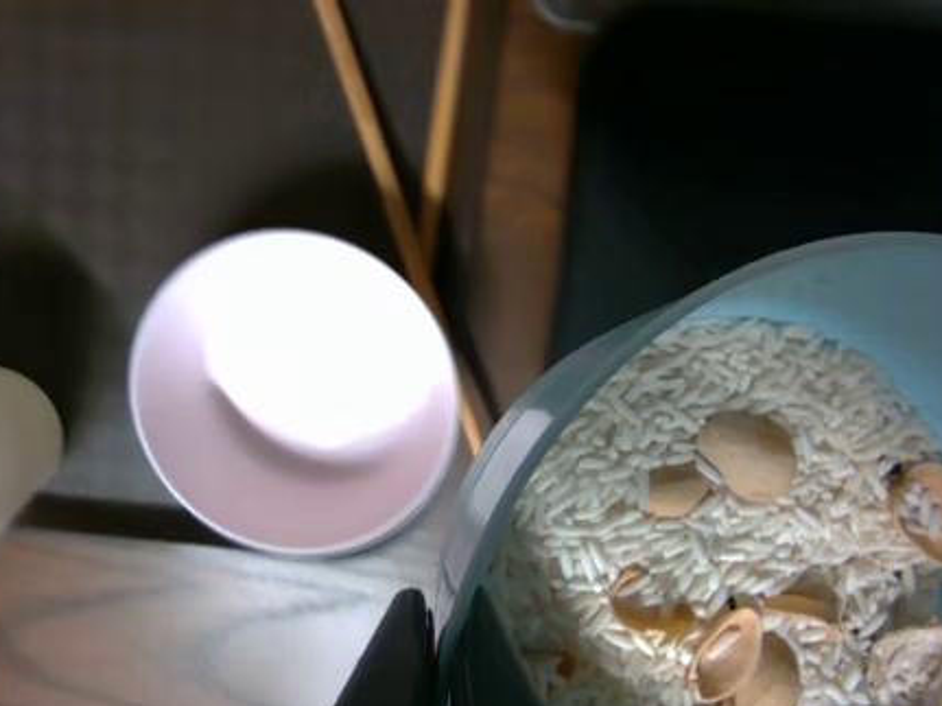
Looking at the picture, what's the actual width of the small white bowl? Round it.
12 cm
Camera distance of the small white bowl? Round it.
30 cm
